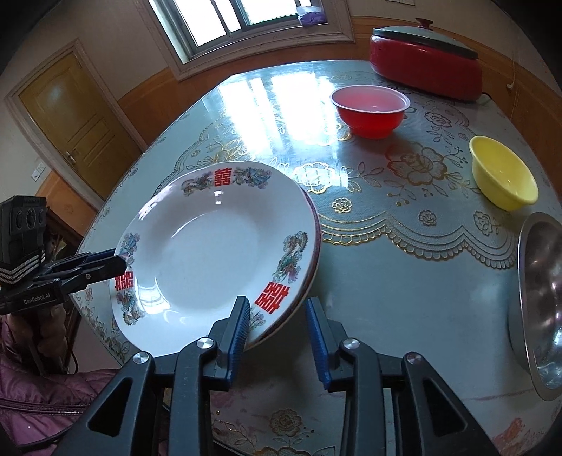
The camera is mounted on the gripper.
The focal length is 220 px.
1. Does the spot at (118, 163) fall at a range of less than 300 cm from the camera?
Yes
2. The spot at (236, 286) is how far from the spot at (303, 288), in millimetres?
Estimated: 66 mm.
